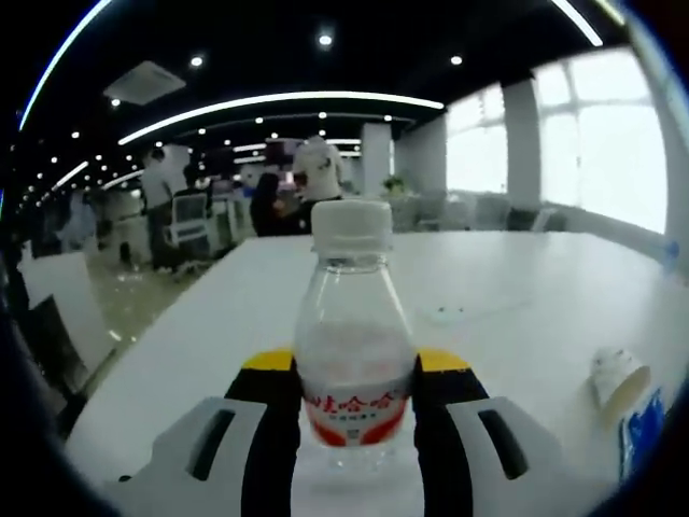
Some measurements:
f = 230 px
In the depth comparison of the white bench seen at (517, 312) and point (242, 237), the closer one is the white bench seen at (517, 312).
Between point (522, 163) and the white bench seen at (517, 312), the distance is 2.90 m.
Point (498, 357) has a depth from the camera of 0.21 m.
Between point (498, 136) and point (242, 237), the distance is 4.10 m.
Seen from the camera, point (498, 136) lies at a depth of 2.48 m.
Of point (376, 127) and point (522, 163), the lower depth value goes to point (522, 163).
